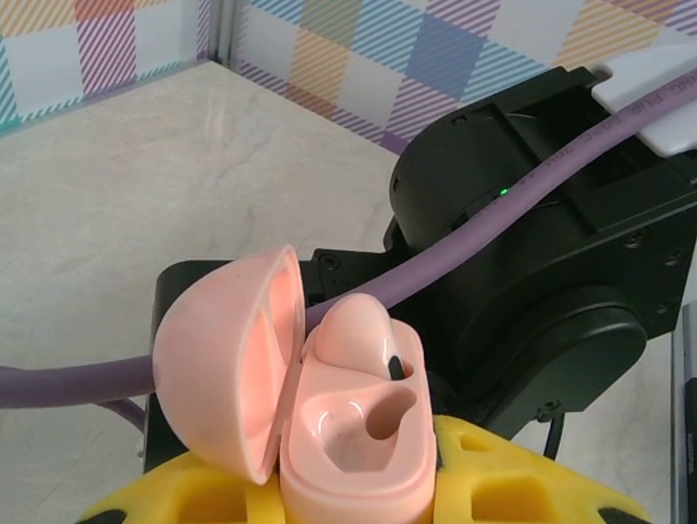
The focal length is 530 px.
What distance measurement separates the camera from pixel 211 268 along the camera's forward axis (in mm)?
159

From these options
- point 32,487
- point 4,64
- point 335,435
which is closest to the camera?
point 335,435

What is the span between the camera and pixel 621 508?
0.197 ft

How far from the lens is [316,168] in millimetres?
639

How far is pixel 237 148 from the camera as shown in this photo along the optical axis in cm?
62.5

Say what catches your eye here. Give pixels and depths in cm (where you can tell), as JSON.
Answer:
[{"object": "empty socket", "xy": [371, 416], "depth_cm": 7.6}, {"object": "open pink charging case", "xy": [353, 467]}]

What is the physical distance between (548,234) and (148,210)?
46.2 cm

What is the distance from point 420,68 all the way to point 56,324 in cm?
55.0

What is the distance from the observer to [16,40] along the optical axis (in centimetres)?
53.5

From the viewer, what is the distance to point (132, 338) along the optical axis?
404mm

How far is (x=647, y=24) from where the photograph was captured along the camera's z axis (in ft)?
1.874

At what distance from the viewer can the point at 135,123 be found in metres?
0.611

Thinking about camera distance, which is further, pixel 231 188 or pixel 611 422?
pixel 231 188

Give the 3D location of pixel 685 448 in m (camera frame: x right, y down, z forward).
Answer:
(0.303, 0.168, 0.462)

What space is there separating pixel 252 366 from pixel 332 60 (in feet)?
2.527

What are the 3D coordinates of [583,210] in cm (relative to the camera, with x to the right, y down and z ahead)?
(5.4, -1.2, 11.9)

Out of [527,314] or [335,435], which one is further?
[527,314]

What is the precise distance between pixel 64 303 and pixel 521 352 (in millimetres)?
390
